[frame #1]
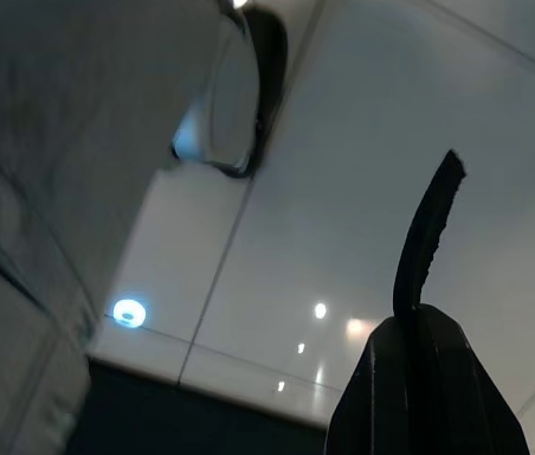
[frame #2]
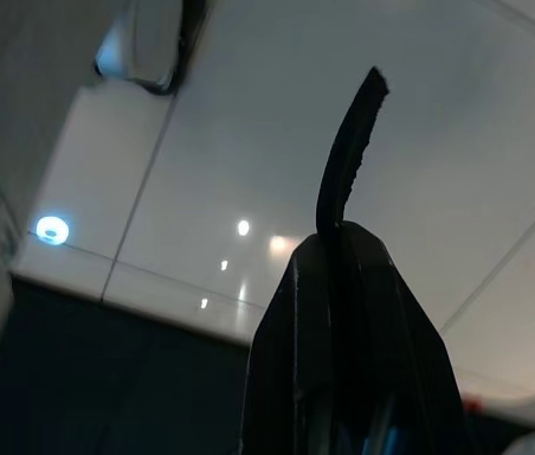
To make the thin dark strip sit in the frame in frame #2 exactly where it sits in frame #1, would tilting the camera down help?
No
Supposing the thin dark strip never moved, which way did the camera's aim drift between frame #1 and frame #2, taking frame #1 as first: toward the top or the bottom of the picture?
The bottom
